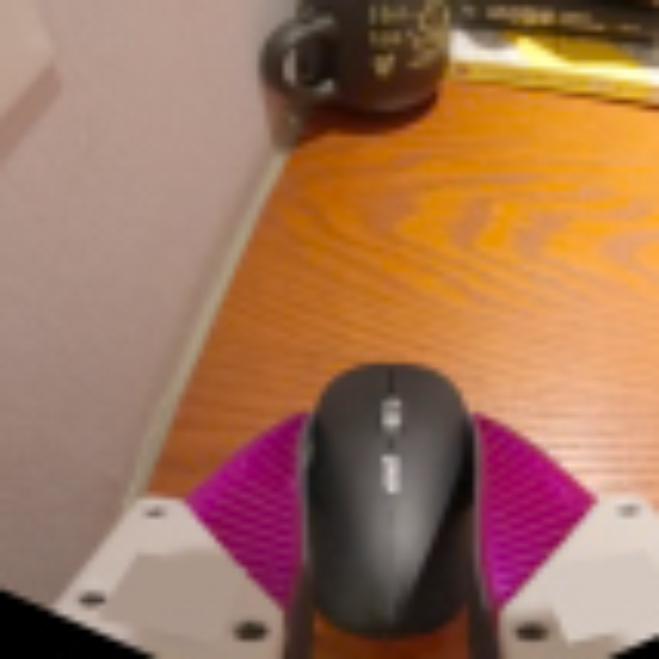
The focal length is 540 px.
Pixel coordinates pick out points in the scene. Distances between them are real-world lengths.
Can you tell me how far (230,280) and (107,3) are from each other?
0.528 feet

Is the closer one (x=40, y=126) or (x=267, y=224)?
(x=40, y=126)

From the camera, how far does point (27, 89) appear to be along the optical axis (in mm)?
125

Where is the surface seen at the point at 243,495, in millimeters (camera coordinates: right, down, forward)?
(-20, 38, 117)

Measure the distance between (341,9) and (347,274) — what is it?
0.465ft

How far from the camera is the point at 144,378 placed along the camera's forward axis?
0.228 meters

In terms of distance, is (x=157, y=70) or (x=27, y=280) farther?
(x=157, y=70)

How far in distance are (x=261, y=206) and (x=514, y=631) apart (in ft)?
0.886

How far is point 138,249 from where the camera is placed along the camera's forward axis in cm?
20.5

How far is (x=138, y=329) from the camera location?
0.217 metres

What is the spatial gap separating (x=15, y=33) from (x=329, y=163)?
0.734 ft

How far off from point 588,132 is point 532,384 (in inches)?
7.10

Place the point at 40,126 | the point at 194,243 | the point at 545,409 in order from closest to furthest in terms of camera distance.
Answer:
the point at 40,126 → the point at 545,409 → the point at 194,243

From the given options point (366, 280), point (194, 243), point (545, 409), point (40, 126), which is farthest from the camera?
point (366, 280)

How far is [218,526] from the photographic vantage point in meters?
0.105

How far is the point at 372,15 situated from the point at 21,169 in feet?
0.654

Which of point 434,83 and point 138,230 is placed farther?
point 434,83

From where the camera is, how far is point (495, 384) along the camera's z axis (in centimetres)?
23.5

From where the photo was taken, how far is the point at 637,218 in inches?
10.40

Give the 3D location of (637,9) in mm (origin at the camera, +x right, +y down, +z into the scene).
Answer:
(214, -214, 280)

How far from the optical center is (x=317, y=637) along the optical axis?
0.194 m

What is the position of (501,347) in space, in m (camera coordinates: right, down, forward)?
(0.079, 0.011, 0.243)

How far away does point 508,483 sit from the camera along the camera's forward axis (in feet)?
0.384
